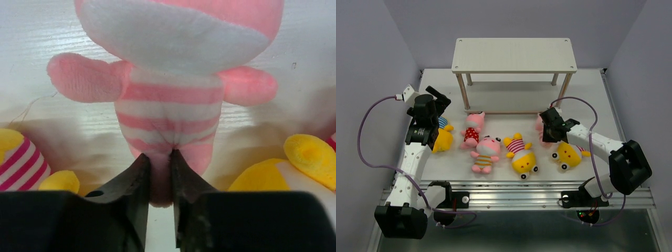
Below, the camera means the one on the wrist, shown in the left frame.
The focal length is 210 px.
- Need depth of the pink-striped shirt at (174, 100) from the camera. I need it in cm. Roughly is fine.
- about 11 cm
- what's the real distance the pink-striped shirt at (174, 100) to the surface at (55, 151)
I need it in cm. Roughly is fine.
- about 15 cm
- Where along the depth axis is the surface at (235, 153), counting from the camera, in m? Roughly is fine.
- about 0.20 m
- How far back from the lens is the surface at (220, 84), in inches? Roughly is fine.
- about 5 in
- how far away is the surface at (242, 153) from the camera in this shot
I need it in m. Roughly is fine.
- about 0.20 m
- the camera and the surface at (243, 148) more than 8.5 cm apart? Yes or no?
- yes
